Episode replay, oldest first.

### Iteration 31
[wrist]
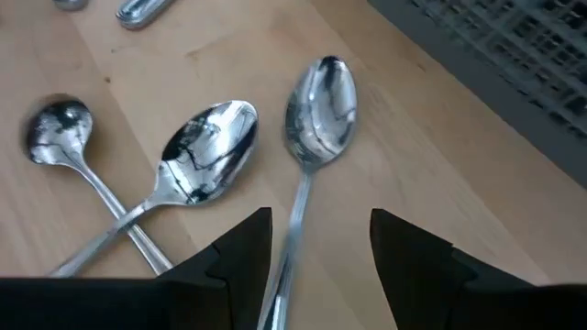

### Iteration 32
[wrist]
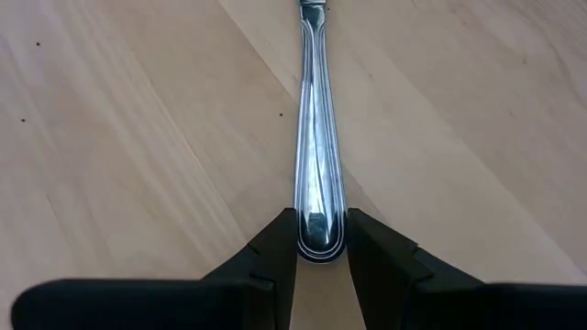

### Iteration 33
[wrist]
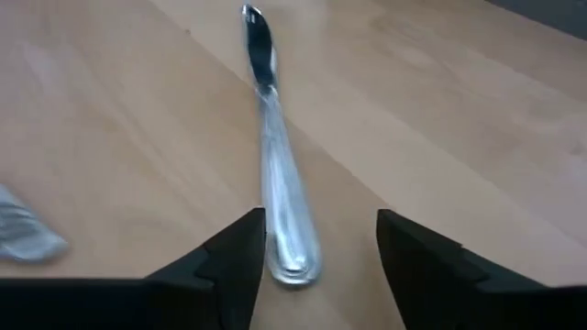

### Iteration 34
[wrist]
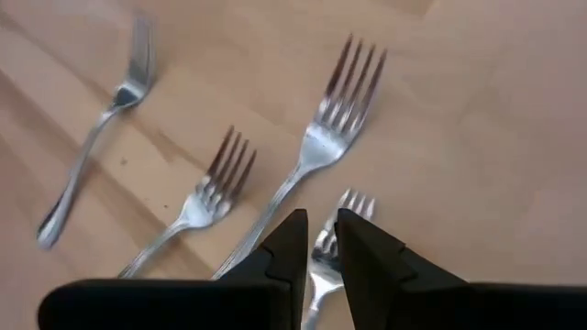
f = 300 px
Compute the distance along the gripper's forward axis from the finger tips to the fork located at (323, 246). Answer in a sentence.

Looking down the gripper's axis, the fingertips are behind the fork located at (323, 246) by 41 millimeters.

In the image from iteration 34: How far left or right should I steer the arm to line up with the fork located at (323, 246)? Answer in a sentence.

The arm's lateral step to align the jaws with the fork located at (323, 246) is 5 millimeters right.

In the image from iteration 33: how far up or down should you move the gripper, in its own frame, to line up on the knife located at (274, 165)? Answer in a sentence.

From the hand camera's perspective, the knife located at (274, 165) is offset from the gripper centerline by 6 millimeters up.

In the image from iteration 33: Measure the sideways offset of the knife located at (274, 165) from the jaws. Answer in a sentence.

Centering the tool tip on the knife located at (274, 165) calls for a sideways translation of 20 millimeters left.

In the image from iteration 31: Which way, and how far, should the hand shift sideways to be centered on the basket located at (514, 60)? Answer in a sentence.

To be in line with the basket located at (514, 60), the fingertips should slide 110 millimeters right.

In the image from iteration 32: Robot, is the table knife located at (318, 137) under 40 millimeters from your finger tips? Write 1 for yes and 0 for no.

1

